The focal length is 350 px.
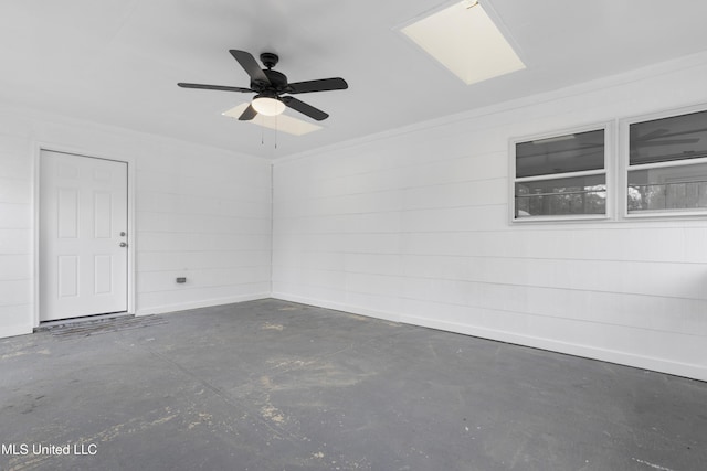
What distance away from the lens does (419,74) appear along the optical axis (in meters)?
3.19

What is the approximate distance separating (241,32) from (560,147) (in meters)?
3.09

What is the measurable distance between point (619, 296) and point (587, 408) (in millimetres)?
1337

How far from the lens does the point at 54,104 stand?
3857 mm

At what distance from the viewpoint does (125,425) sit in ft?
6.79

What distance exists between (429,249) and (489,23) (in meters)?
2.47

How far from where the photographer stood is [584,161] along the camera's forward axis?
11.0ft

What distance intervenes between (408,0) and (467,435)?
8.83 feet

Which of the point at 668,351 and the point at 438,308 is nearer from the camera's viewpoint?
the point at 668,351

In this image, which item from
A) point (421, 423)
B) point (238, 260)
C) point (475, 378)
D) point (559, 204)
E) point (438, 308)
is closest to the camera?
point (421, 423)

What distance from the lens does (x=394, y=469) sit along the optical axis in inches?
67.4

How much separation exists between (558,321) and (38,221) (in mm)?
5859

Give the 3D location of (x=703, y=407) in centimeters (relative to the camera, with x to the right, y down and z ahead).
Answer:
(236, 116, 235)

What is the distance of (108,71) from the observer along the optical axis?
10.2ft

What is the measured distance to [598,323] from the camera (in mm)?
3256

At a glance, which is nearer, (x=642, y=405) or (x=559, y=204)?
(x=642, y=405)

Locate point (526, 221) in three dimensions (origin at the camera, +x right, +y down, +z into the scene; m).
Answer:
(1.81, -0.15, 3.65)

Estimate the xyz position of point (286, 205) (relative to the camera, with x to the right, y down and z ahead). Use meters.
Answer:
(-1.20, -0.53, 6.23)

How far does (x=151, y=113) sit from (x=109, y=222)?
1.64 meters

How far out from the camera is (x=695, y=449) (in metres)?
1.88

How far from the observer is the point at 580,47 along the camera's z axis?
8.96ft

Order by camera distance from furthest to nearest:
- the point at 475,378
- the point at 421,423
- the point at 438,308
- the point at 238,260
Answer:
the point at 238,260 > the point at 438,308 > the point at 475,378 > the point at 421,423
